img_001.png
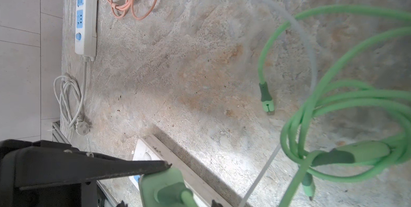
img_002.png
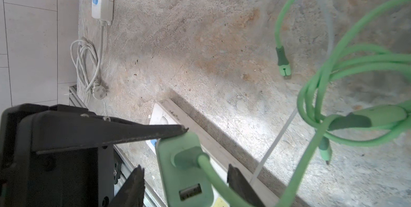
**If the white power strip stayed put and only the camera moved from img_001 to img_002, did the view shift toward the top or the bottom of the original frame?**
The bottom

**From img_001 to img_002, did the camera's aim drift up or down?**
Down

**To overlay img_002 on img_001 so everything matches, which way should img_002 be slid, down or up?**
Down

